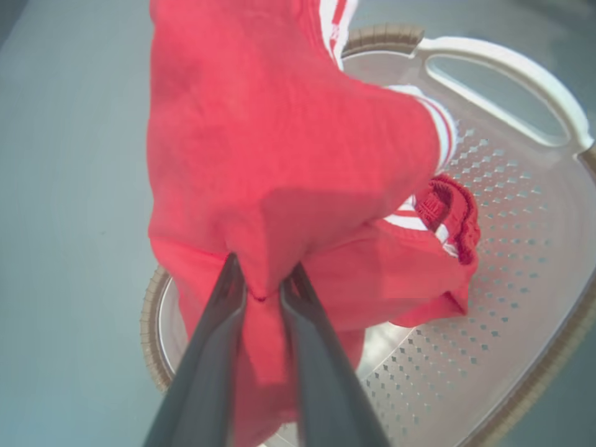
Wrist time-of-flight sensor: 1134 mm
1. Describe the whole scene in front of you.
My dark gripper is pinching a piece of red fabric with white trim. Below it is a white perforated laundry basket with a tan rim, with more red fabric inside. The basket stands on a plain grey-green surface.
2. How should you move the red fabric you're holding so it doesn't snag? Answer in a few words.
Lift it slowly, straight up.
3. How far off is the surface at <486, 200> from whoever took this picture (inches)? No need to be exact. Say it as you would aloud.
Ten inches.
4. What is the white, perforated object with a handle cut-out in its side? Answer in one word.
Basket
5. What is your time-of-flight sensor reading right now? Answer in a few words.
1134 mm
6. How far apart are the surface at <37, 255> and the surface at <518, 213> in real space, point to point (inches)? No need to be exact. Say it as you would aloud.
Twenty-two inches.
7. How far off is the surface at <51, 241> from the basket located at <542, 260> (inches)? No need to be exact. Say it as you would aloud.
Twenty-one inches.
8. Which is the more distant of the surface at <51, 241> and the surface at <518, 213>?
The surface at <51, 241>.
